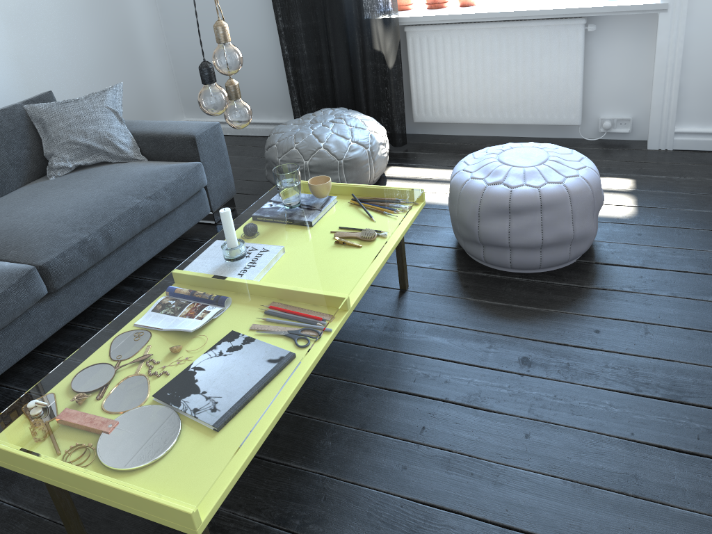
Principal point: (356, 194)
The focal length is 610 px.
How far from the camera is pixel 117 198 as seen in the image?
2.55 meters

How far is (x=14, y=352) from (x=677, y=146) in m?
3.20

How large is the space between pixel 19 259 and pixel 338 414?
50.7 inches

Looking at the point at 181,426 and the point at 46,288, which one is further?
the point at 181,426

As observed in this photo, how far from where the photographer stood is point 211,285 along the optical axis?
38.4 ft

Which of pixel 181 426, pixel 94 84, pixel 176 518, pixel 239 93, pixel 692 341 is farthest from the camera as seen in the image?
pixel 181 426

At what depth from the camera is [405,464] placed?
5.35 ft

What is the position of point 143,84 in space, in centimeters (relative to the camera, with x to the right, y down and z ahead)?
(-144, -74, 414)

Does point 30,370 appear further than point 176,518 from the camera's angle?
Yes

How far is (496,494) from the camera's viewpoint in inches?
59.8

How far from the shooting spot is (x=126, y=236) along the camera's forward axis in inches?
97.6

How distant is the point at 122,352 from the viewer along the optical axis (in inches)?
440

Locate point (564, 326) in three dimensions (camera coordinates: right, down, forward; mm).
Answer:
(705, 447, 2065)

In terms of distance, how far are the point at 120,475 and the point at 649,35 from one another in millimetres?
10233

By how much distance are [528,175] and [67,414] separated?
10656 mm

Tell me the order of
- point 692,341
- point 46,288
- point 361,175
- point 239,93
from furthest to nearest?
point 361,175, point 46,288, point 692,341, point 239,93

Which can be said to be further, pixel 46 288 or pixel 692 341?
pixel 46 288

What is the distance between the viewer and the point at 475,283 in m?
2.36

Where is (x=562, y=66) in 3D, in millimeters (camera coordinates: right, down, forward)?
(1131, -698, 3348)

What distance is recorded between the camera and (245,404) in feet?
34.6

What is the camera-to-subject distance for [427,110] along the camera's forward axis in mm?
3771

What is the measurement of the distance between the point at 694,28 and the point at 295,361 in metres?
9.04

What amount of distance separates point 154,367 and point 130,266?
9319 millimetres
